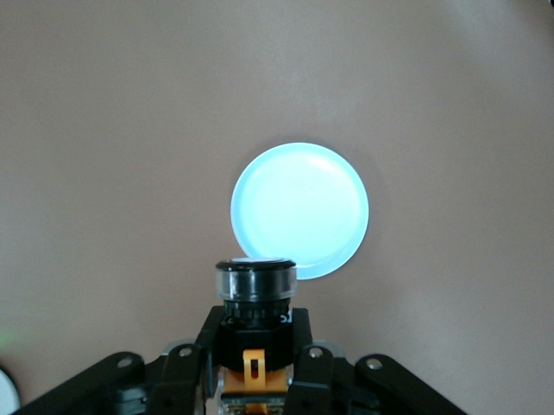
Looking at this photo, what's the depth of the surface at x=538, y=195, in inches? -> 16.9 in
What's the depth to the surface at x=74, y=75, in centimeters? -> 49.6 cm
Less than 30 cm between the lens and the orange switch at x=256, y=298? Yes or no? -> yes
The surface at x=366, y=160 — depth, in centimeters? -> 45.3 cm
